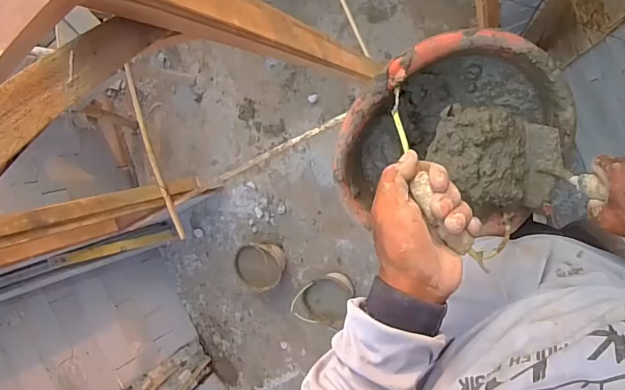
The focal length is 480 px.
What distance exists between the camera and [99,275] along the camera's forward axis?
229.6 centimetres

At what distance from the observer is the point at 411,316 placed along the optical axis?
1.141ft

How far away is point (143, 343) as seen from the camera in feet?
8.015

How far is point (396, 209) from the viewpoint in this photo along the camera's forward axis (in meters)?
0.354

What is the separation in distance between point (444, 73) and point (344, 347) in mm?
405

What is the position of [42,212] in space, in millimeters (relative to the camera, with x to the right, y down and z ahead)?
(-939, 75, 1458)

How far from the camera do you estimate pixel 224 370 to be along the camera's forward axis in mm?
2760

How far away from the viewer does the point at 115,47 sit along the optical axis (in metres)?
0.501

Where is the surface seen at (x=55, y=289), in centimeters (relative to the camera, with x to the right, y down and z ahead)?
(-126.2, 44.5, 203.8)

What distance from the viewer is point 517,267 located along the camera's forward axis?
482mm

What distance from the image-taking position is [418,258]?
346mm

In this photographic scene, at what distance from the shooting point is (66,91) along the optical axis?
42.4cm

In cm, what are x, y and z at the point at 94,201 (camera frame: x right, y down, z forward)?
(-89.1, 4.0, 179.7)

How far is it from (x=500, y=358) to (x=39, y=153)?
232.8 centimetres
